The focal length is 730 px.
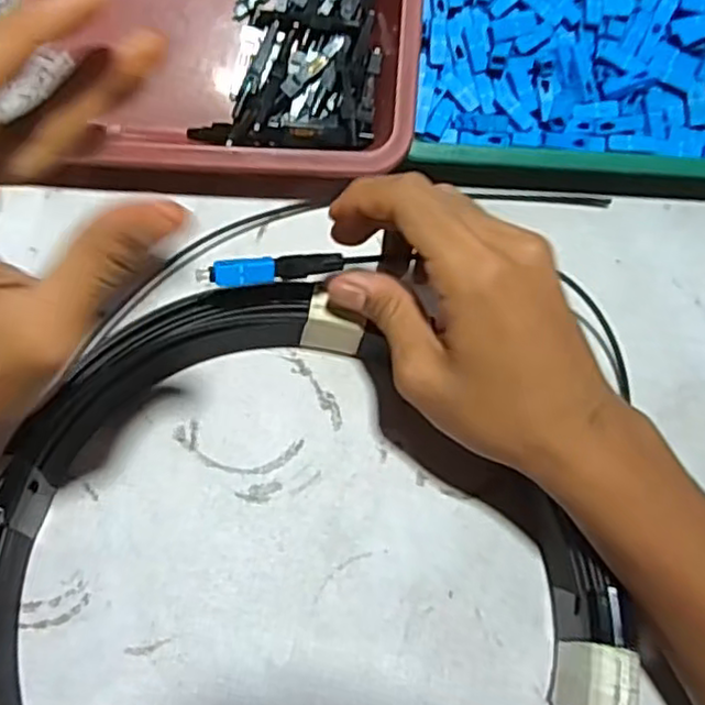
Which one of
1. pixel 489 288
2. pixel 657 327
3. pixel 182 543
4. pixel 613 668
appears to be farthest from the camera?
pixel 657 327

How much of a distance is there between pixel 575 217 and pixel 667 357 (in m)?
0.087

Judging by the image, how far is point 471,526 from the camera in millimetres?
351

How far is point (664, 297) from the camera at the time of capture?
40.5 cm

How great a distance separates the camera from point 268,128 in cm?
38.5

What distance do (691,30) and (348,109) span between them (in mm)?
189

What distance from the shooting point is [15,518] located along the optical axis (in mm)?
293

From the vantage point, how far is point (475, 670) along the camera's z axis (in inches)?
13.01

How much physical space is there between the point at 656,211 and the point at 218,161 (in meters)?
0.245

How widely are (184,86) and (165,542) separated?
0.798 feet

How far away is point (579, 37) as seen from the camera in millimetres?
411

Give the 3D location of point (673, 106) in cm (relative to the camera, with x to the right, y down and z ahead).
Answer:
(17.3, -13.8, 41.2)

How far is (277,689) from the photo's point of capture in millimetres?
316

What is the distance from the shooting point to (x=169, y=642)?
0.315 meters

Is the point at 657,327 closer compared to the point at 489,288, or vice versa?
the point at 489,288

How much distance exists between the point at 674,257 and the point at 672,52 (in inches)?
4.39

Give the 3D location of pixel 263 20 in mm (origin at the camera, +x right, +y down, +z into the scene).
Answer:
(-52, -191, 394)

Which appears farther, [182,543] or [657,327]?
[657,327]

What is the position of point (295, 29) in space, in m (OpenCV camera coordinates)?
(-0.034, -0.184, 0.392)

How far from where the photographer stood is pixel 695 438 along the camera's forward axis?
1.246ft

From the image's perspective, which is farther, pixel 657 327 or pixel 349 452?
pixel 657 327

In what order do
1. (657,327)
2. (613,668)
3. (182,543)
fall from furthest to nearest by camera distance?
(657,327) > (182,543) > (613,668)

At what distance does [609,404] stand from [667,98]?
8.34 inches
